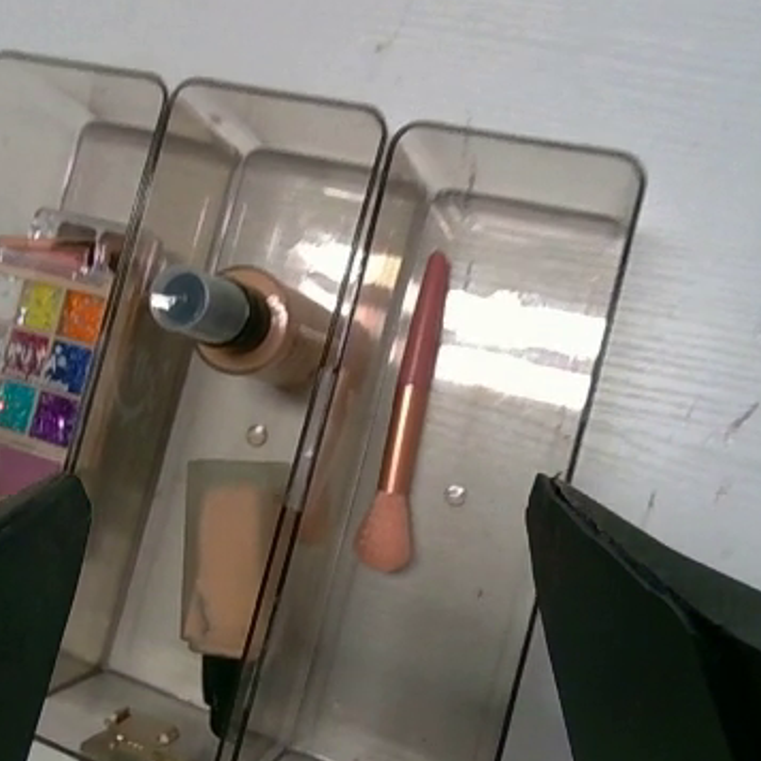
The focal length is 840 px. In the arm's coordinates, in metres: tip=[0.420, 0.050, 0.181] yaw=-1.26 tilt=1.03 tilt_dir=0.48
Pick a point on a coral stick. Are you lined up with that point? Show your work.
Coral stick: pixel (408, 423)
Spot straight below the gripper: (447, 503)
Error right in the picture ≈ -0.014 m
Error up in the picture ≈ 0.030 m
Picture right, in the arm's axes = (cos(yaw), sin(yaw)) = (cos(-1.26), sin(-1.26)) = (0.306, -0.952)
Picture up, in the arm's axes = (-sin(yaw), cos(yaw)) = (0.952, 0.306)
Move = error right * picture right + error up * picture up = -0.014 * (0.306, -0.952) + 0.030 * (0.952, 0.306) = (0.024, 0.023) m
Target = tip + move = (0.420, 0.050) + (0.024, 0.023) = (0.444, 0.073) m
Length of the move = sqrt(0.024^2 + 0.023^2) = 0.033 m
Lined up (within 0.02 m)? 0.033 >= 0.02, so no
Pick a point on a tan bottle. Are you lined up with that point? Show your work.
Tan bottle: pixel (235, 320)
Spot straight below the gripper: (447, 503)
Error right in the picture ≈ -0.052 m
Error up in the picture ≈ 0.054 m
Picture right, in the arm's axes = (cos(yaw), sin(yaw)) = (cos(-1.26), sin(-1.26)) = (0.306, -0.952)
Picture up, in the arm's axes = (-sin(yaw), cos(yaw)) = (0.952, 0.306)
Move = error right * picture right + error up * picture up = -0.052 * (0.306, -0.952) + 0.054 * (0.952, 0.306) = (0.035, 0.066) m
Target = tip + move = (0.420, 0.050) + (0.035, 0.066) = (0.455, 0.116) m
Length of the move = sqrt(0.035^2 + 0.066^2) = 0.075 m
Lined up (within 0.02 m)? 0.075 >= 0.02, so no
